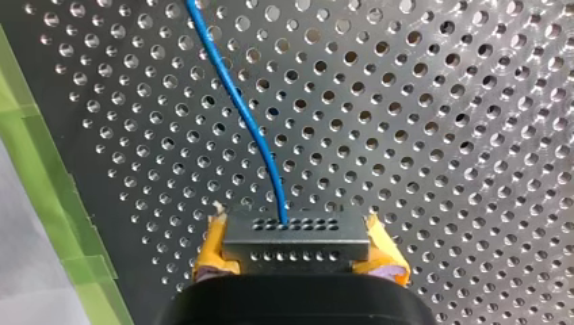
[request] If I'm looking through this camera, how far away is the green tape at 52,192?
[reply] 318 millimetres
